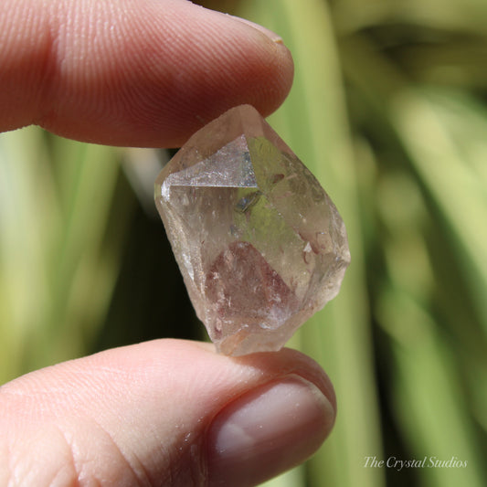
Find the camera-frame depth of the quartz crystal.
8.9 cm
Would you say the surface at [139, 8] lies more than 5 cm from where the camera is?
yep
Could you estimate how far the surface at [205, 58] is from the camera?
9.8 cm
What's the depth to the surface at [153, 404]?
8.4 cm
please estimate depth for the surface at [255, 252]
8.9 cm
